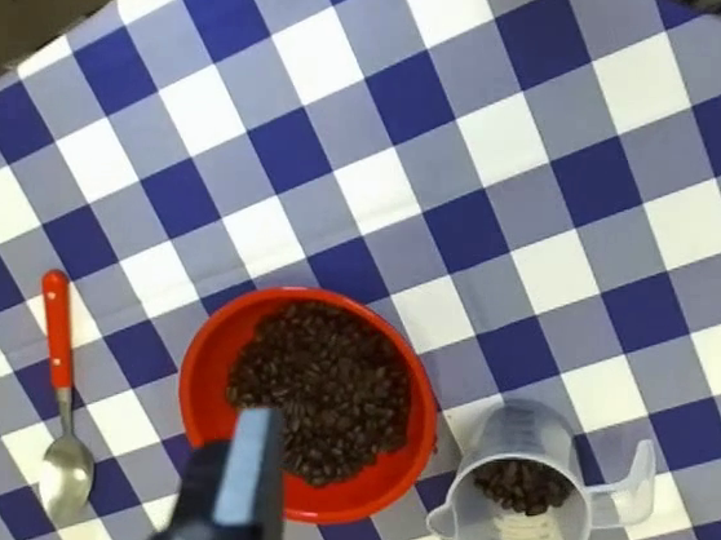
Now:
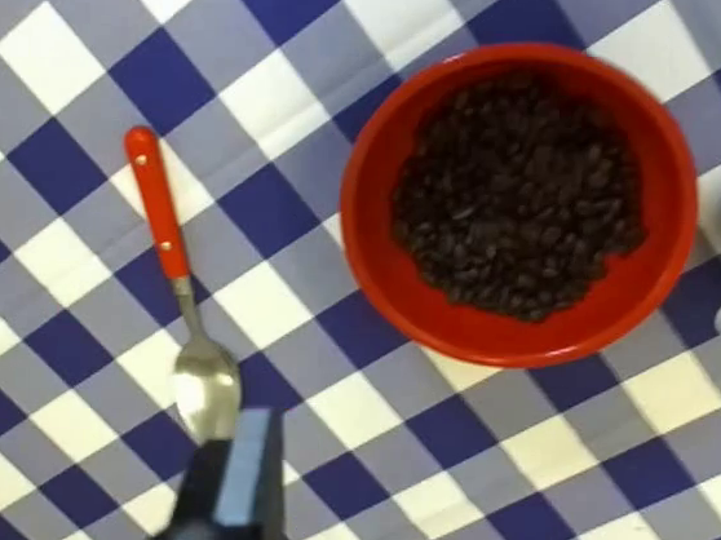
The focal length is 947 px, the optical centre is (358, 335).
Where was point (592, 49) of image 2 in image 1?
[389, 299]
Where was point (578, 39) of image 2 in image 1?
[384, 287]
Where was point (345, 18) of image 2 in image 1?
[222, 232]
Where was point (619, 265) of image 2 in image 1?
[385, 459]
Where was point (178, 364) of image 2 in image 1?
[48, 453]
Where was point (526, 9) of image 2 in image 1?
[349, 258]
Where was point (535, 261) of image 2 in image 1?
[328, 440]
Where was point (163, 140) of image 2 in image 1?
[72, 283]
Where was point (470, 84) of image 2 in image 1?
[298, 302]
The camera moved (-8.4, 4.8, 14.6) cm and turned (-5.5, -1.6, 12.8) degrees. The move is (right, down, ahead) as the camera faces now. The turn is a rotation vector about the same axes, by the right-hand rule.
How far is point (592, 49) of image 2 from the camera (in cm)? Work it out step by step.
Match in image 1: (389, 299)
Lens distortion: small
Corrected for the turn = (389, 299) rotated by (5.5, 1.6, -12.8) degrees = (397, 199)
Disparity in x = 397 − 592 = -195 px
Pixels from centre = 397 − 358 = 39 px
Depth = (focal length × move right − pixels from centre × move ahead) ÷ disparity = (947 × (-8.4) − 39 × 14.6) ÷ (-195) = (-7954.8 − 569.4) ÷ (-195) = -8524.2 ÷ (-195) = 43.7 cm
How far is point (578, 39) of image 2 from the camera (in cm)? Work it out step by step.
Match in image 1: (384, 287)
Lens distortion: small
Corrected for the turn = (384, 287) rotated by (5.5, 1.6, -12.8) degrees = (389, 188)
Disparity in x = 389 − 578 = -189 px
Pixels from centre = 389 − 358 = 31 px
Depth = (focal length × move right − pixels from centre × move ahead) ÷ disparity = (947 × (-8.4) − 31 × 14.6) ÷ (-189) = (-7954.8 − 452.6) ÷ (-189) = -8407.4 ÷ (-189) = 44.5 cm
